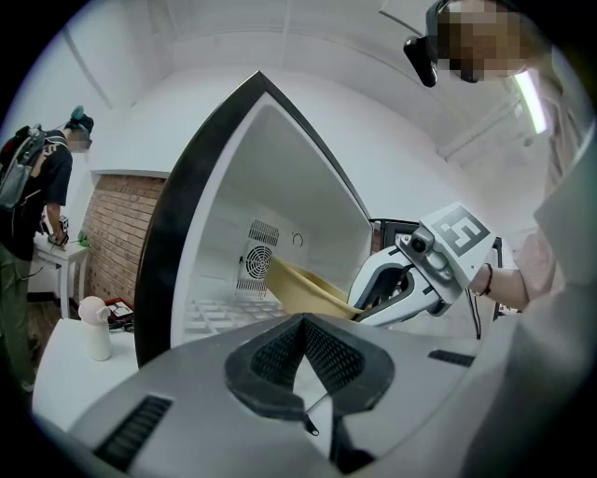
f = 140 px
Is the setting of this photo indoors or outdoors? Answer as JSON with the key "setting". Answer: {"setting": "indoors"}
Who's farther from the camera here, the surface at (206, 149) or the container at (299, 289)? Answer: The container at (299, 289)
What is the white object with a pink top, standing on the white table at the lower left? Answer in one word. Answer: Bottle
what is distance of the surface at (284, 217) to the camera Answer: 39.1 cm
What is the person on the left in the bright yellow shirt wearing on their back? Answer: The person on the left is wearing a black shirt, not a bright yellow one, and has a backpack on.
What is the depth value of the surface at (420, 156)? Answer: 96.9 cm
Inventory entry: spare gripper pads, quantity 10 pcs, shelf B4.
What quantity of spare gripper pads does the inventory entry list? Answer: 10 pcs
The surface at (229, 147): less than 20 cm from camera? Answer: Yes
